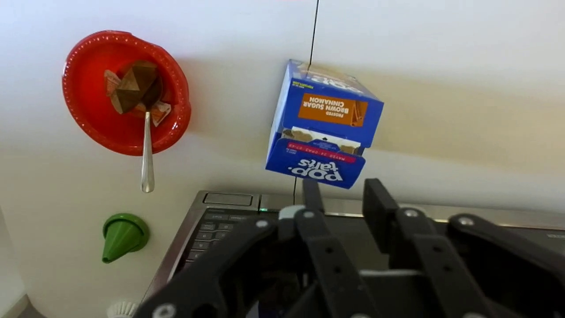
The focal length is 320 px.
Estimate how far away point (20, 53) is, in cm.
41.4
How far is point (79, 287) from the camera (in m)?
0.577
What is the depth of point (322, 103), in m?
0.296
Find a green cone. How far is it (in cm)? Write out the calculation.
Pixel: (126, 239)
Opposite edges: (112, 215), (129, 252)
Apparent size = sqrt((129 - 112)**2 + (252 - 215)**2) = 41 px
Real size ~ 6.4 cm
Distance from the camera = focal length * real size / apparent size = 320 * 6.4 / 41 = 50.0 cm
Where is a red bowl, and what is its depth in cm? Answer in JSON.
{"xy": [97, 111], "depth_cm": 41.3}
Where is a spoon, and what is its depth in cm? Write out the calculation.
Pixel: (148, 155)
Opposite edges: (143, 191), (153, 81)
Apparent size = sqrt((153 - 143)**2 + (191 - 81)**2) = 110 px
Real size ~ 14.2 cm
Distance from the camera = focal length * real size / apparent size = 320 * 14.2 / 110 = 41.3 cm
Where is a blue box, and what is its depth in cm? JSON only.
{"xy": [333, 111], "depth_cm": 29.8}
